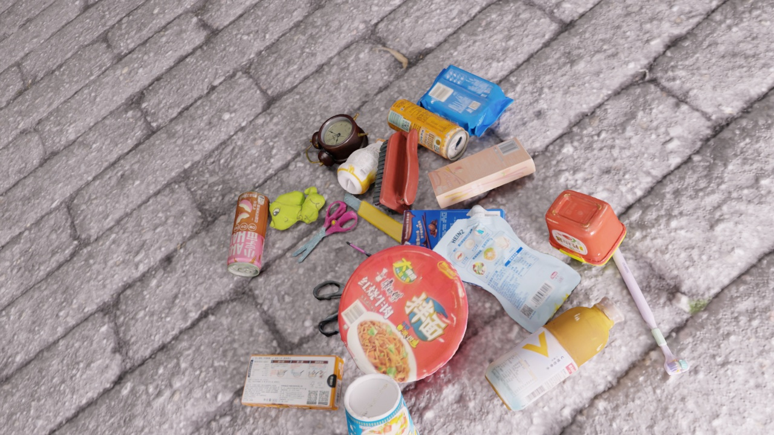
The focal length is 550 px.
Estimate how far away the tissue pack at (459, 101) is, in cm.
96.5
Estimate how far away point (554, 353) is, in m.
0.68
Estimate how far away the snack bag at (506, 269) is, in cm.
78.6
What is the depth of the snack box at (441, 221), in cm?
85.4
